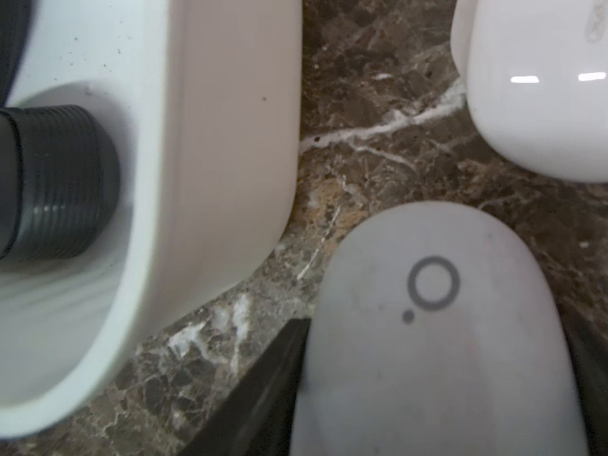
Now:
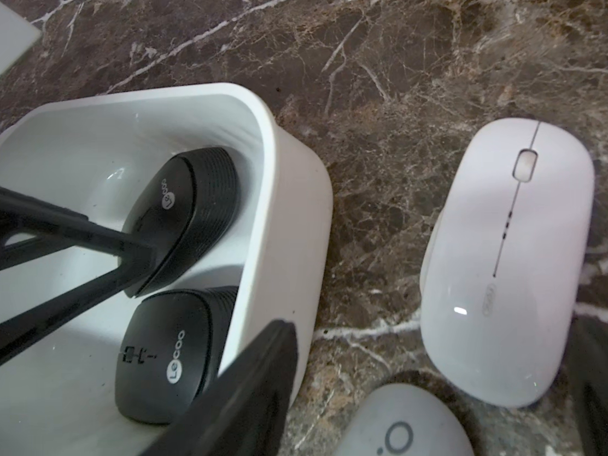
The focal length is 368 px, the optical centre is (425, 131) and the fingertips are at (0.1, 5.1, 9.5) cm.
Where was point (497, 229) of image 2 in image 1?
out of view
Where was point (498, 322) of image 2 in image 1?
out of view
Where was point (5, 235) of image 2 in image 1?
out of view
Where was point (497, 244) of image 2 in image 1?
out of view
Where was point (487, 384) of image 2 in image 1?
[583, 149]
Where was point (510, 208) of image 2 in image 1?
out of view
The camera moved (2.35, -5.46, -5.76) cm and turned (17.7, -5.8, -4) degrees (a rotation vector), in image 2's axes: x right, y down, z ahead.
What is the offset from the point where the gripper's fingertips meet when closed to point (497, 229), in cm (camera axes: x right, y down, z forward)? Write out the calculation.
Same point in image 1: out of view, so can't triangulate
Estimated depth ≈ 14.6 cm
Right of the camera ≈ 2.8 cm
Down from the camera ≈ 3.6 cm
From the fingertips = (right, down, depth) - fingertips = (2.8, 3.6, 14.6) - (0.1, 5.1, 9.5) = (2.7, -1.5, 5.1) cm
Would the fingertips close on that exact spot? no
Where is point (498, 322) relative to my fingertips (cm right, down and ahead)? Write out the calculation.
Same point in image 1: out of view, so can't triangulate
Estimated depth ≈ 13.7 cm
Right of the camera ≈ 2.7 cm
Down from the camera ≈ 6.6 cm
From the fingertips = (right, down, depth) - fingertips = (2.7, 6.6, 13.7) - (0.1, 5.1, 9.5) = (2.6, 1.5, 4.2) cm
Would the fingertips close on that exact spot? no
